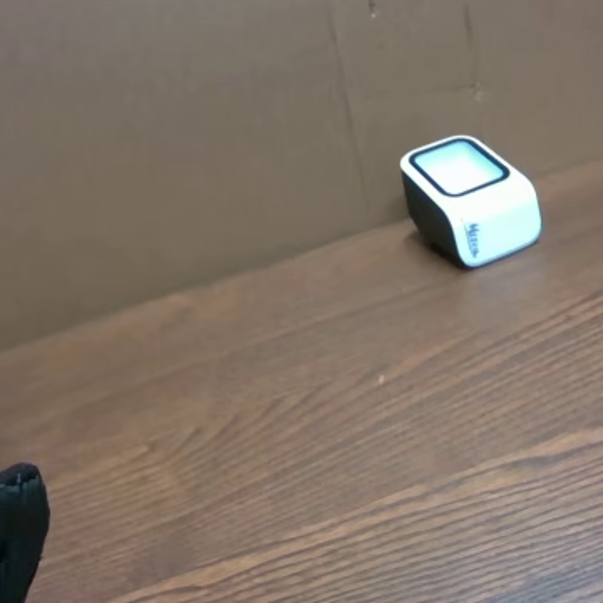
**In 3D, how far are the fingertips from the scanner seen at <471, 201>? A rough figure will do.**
0.43 metres

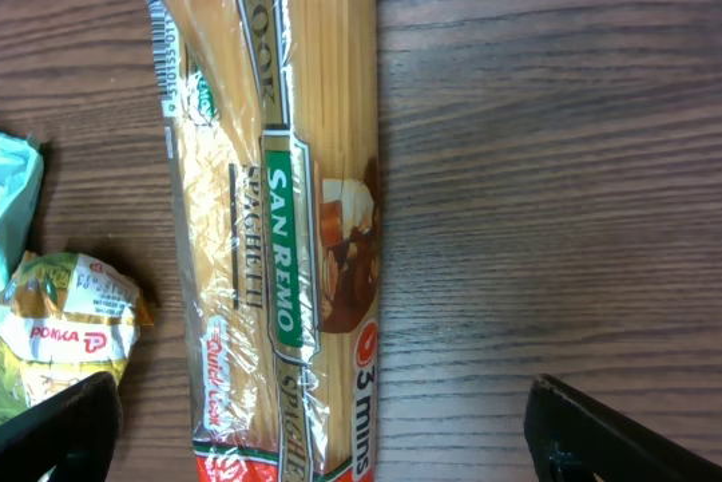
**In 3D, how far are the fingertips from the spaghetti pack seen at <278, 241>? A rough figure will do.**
0.06 metres

